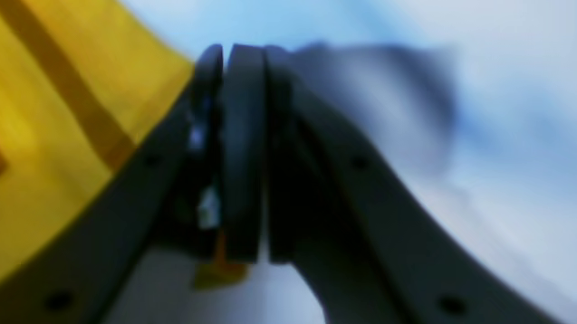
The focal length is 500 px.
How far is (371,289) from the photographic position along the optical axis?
0.222 feet

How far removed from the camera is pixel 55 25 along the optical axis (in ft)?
0.406

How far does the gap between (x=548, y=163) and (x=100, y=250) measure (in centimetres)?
12.9

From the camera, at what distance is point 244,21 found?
13.2 centimetres

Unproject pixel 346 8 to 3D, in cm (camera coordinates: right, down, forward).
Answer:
(1.5, -4.1, 13.3)

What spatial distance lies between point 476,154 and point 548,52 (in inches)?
1.31

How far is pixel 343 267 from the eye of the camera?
0.259ft

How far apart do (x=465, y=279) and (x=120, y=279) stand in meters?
0.043

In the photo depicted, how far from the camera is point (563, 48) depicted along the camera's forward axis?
0.137 metres

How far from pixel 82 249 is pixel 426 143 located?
105mm

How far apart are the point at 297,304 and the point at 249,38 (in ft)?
0.267

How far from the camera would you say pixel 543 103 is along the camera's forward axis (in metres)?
0.142

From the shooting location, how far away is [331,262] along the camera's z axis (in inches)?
3.34

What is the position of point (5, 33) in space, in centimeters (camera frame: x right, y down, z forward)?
(-7.4, -3.3, 12.2)

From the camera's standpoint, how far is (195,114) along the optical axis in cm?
9.3

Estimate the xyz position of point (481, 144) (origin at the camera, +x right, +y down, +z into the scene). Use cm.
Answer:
(5.4, -0.5, 14.5)

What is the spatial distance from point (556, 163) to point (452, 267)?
0.099 metres

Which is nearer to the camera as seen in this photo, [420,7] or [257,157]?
[257,157]

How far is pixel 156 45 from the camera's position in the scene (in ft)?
0.430
